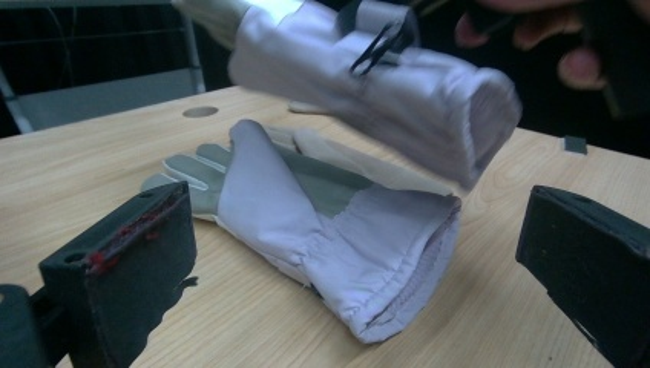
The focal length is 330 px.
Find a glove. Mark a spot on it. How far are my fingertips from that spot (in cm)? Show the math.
Where the fingertips would meet: pixel (353, 206), depth ≈ 11.4 cm
Glove: pixel (357, 238), depth ≈ 19.4 cm
Forward = object depth − fingertip depth = 19.4 − 11.4 = 8.0 cm
Right of the fingertips ≈ 1.0 cm
Down from the fingertips ≈ 2.4 cm
Straight-line distance = √(forward² + right² + down²) = √(8.0² + 1.0² + 2.4²) = 8.4 cm
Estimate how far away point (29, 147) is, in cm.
37.9
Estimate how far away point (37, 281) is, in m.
0.207
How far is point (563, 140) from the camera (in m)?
0.386
